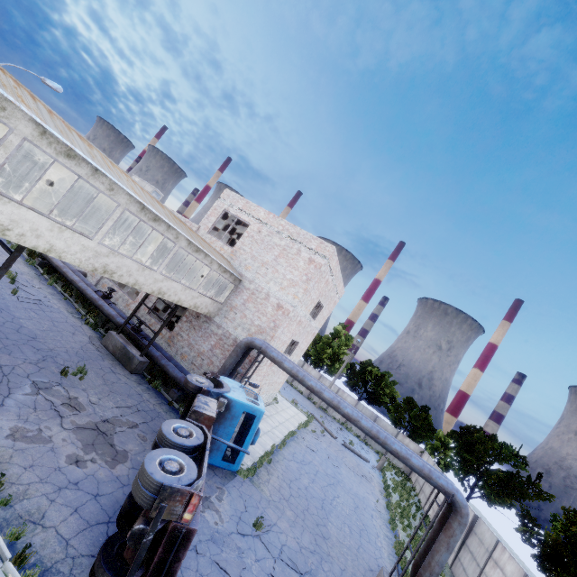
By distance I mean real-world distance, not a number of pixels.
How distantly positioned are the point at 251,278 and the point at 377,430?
36.6 feet

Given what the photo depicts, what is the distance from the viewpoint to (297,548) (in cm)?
1122

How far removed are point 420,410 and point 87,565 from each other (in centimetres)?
4204

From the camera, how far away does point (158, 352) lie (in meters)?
16.7

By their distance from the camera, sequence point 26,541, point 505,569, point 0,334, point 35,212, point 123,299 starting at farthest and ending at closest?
point 123,299 → point 505,569 → point 0,334 → point 35,212 → point 26,541

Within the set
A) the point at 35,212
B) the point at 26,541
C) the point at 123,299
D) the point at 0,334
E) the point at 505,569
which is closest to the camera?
the point at 26,541

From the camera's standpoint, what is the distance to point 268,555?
995 centimetres

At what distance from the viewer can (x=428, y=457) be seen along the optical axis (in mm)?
32000

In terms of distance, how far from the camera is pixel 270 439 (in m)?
19.0

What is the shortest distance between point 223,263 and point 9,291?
11120 mm

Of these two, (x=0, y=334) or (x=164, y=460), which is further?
(x=0, y=334)

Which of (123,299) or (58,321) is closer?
(58,321)

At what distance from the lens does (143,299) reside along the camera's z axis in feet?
55.2

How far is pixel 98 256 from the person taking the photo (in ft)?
33.1

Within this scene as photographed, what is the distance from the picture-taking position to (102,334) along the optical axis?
17.4 meters

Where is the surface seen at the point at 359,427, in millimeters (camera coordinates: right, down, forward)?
(3201, 6299, 13047)

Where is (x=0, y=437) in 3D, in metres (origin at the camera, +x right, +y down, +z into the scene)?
(-7.80, 4.04, 7.81)

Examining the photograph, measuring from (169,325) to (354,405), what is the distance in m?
26.7

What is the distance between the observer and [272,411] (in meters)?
24.7

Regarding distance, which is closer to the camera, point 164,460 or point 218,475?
point 164,460

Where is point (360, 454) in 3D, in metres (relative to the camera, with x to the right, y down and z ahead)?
(7.13, 16.56, 28.72)

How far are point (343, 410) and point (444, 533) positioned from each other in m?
5.73

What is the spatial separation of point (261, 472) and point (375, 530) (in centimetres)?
824
